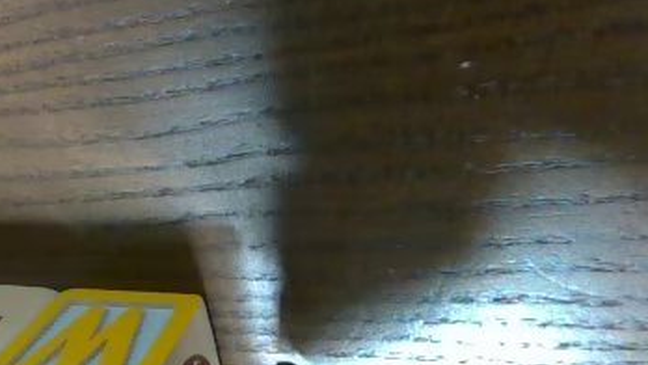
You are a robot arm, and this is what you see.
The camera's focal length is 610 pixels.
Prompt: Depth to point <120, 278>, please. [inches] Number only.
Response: 4.1

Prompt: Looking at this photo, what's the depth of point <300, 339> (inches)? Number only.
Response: 4.0

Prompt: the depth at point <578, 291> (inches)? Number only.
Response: 3.5

